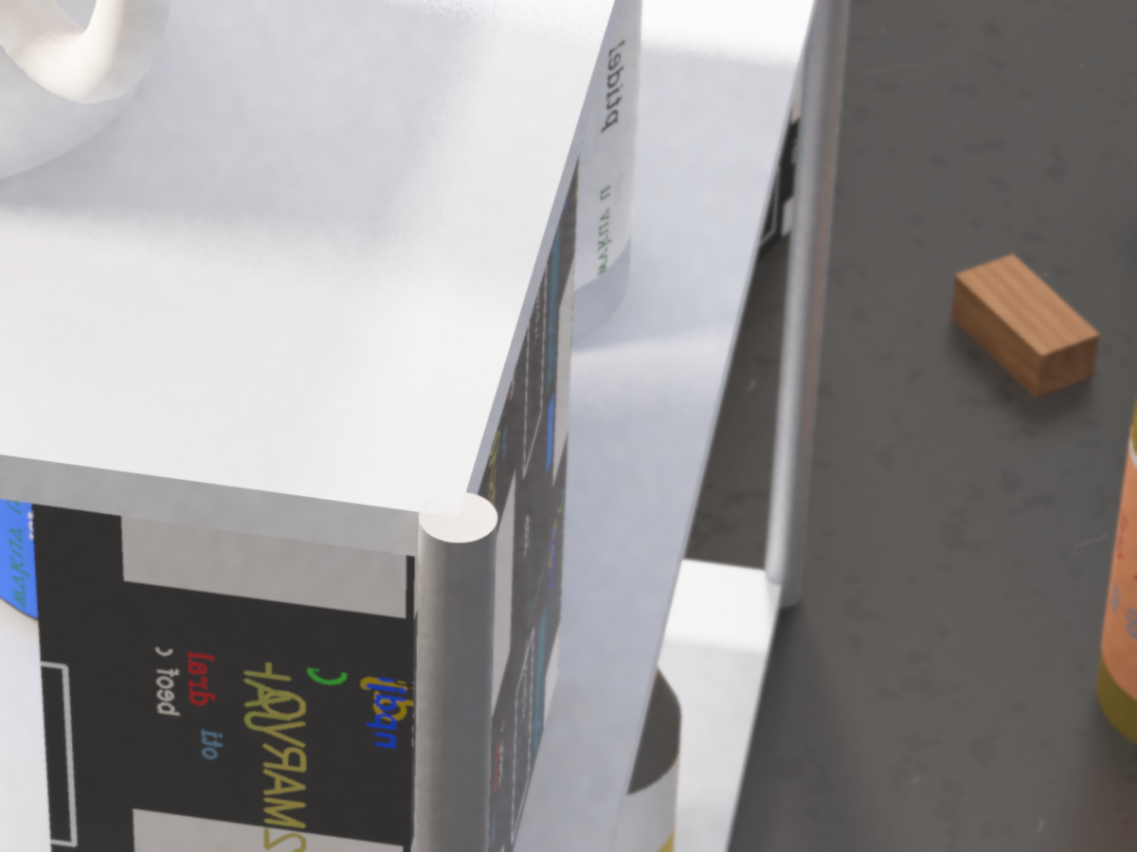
Judging by eye, the surface at [901, 739] is 1.24 metres from the camera.
In camera coordinates, the block at pixel [1024, 326] has a depth of 1.36 metres.
Comparing the surface at [826, 142] with the surface at [514, 377], the object at greater depth is the surface at [826, 142].
Judging by eye, the surface at [1030, 302] is 1.37 metres from the camera.
The surface at [935, 20] is at a depth of 1.51 metres.
The z-distance from the camera to the surface at [691, 99] is 1.07 metres.
